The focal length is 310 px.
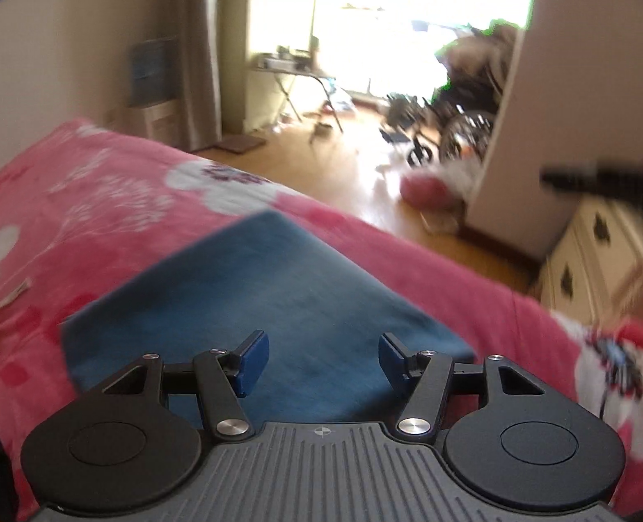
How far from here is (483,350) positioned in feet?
0.770

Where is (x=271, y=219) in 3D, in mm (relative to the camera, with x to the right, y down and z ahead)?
(-46, -39, 279)

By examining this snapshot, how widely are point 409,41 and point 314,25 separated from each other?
876 mm

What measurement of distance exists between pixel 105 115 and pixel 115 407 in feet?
6.335

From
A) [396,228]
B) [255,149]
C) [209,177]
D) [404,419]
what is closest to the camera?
[404,419]

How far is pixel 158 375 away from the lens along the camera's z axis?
0.079 meters

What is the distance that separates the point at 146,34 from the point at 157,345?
6.444 ft

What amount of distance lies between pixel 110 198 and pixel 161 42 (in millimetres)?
1443

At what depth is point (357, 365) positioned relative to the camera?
0.185 meters

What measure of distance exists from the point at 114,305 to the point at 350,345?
0.173 metres

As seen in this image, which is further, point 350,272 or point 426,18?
point 426,18

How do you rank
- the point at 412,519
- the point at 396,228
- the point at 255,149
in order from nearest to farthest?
the point at 412,519, the point at 396,228, the point at 255,149

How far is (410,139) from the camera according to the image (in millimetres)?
1742

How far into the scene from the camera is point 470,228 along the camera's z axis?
47.37 inches

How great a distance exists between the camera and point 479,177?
1136mm

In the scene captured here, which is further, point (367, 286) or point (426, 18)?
point (426, 18)

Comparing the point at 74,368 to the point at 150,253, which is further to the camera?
the point at 150,253

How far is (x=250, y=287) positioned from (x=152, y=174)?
31.4 cm

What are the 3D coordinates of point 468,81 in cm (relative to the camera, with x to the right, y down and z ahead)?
(69.1, -85.4, 114.0)

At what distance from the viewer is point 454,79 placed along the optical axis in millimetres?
1210

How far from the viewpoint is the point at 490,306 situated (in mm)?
268

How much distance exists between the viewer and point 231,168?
1.402 feet

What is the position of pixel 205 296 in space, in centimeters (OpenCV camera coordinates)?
(-8.5, 2.5, 21.1)
